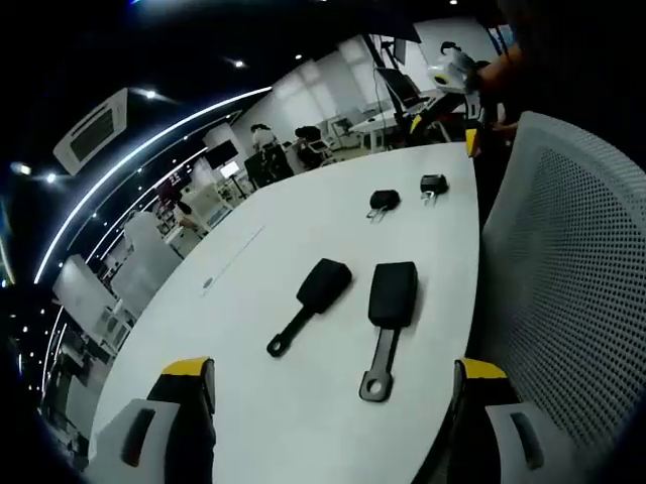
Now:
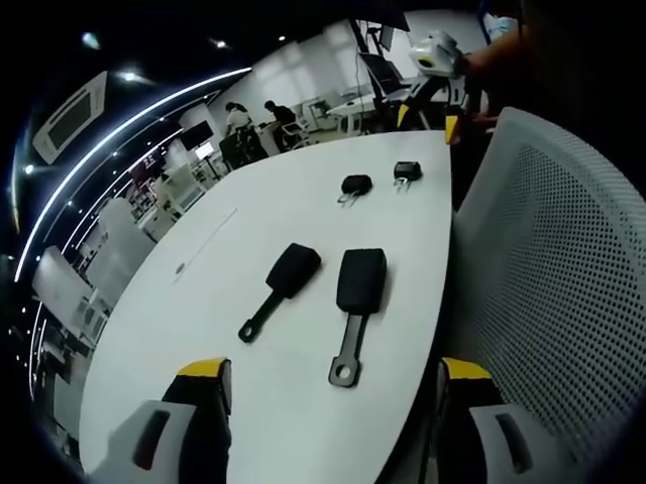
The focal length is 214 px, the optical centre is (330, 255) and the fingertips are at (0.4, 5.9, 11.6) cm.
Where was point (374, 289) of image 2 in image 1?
[406, 302]
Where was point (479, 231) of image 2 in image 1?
[507, 241]
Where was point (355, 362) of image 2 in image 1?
[387, 376]
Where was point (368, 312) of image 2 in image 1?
[400, 326]
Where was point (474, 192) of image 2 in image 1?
[500, 200]
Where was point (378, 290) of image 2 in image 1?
[409, 303]
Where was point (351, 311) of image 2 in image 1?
[383, 325]
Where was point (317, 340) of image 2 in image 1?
[348, 355]
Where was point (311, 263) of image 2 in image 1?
[342, 278]
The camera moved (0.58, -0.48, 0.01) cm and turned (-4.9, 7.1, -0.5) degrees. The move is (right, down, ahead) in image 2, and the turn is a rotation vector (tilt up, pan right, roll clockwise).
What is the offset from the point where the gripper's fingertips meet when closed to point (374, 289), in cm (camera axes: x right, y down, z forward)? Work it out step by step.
Match in image 1: (406, 302)
Lens distortion: small
Corrected for the turn = (406, 302) rotated by (4.9, -7.1, 0.5) degrees = (376, 282)
Parallax in y = 282 - 289 = -7 px, too small to triangulate
Estimated depth ≈ 22.5 cm
Right of the camera = (x - centre x) · depth / focal length = (374 - 330) · 22.5 / 214 = 4.6 cm
Down from the camera = (y - centre y) · depth / focal length = (289 - 255) · 22.5 / 214 = 3.6 cm
From the fingertips = (right, down, depth) - fingertips = (4.6, 3.6, 22.5) - (0.4, 5.9, 11.6) = (4.2, -2.3, 10.9) cm
Between the fingers? no
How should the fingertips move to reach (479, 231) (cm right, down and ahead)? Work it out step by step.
Match in image 1: (507, 241)
Lens distortion: too large to triangulate
Estimated depth ≈ 20.7 cm
Right of the camera ≈ 17.6 cm
Down from the camera ≈ -2.9 cm
From the fingertips = (right, down, depth) - fingertips = (17.6, -2.9, 20.7) - (0.4, 5.9, 11.6) = (17.2, -8.8, 9.1) cm
Between the fingers? no
